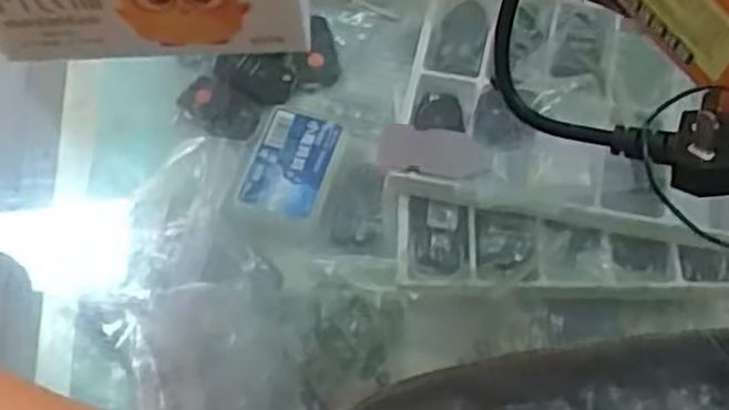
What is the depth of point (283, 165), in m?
0.613
